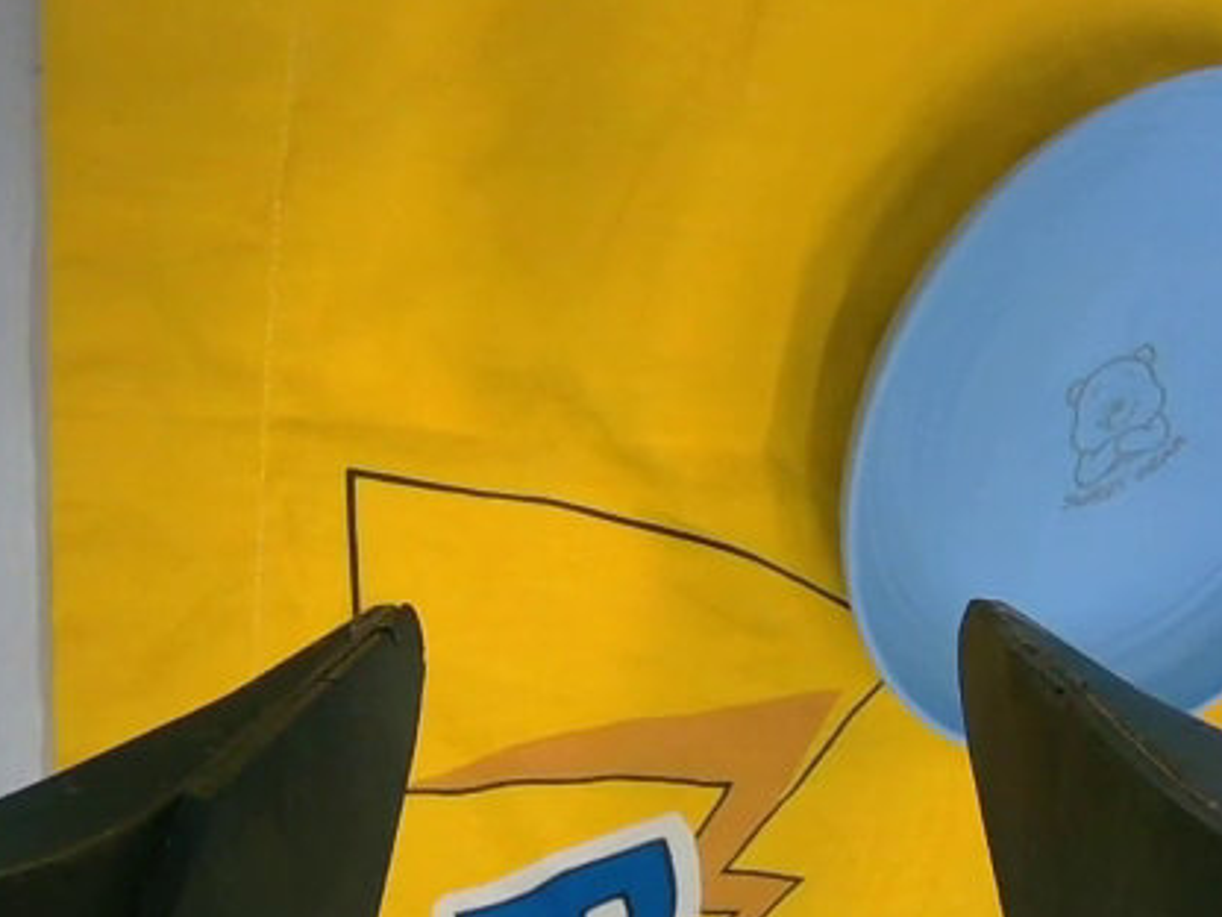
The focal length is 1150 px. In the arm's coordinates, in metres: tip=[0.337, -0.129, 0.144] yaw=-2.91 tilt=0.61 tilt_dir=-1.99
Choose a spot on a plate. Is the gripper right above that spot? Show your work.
Plate: at (1150, 395)
Where the gripper would land: (474, 369)
Gap right in the image ≈ 0.194 m
Gap up in the image ≈ -0.030 m
Image right, in the arm's axes = (cos(yaw), sin(yaw)) = (cos(-2.91), sin(-2.91)) = (-0.973, -0.230)
Image up, in the arm's axes = (-sin(yaw), cos(yaw)) = (0.230, -0.973)
Move = gap right * image right + gap up * image up = 0.194 * (-0.973, -0.230) + (-0.030) * (0.230, -0.973) = (-0.196, -0.015) m
New position = tip + move = (0.337, -0.129) + (-0.196, -0.015) = (0.141, -0.144) m
Length of the move = sqrt((-0.196)^2 + (-0.015)^2) = 0.197 m
Lined up (within 0.02 m)? 0.197 >= 0.02, so no
